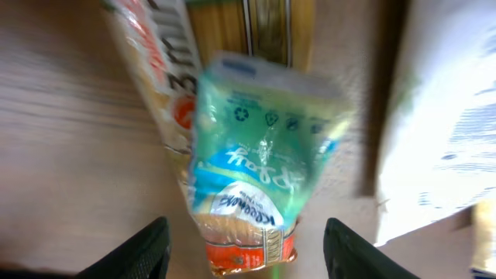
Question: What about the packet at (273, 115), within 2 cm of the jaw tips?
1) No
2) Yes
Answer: 1

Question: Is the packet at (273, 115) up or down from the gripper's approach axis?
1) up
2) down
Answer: 1

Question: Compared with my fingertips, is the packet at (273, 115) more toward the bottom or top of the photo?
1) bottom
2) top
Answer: 2

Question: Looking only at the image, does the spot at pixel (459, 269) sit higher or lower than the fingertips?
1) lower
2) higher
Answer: 1

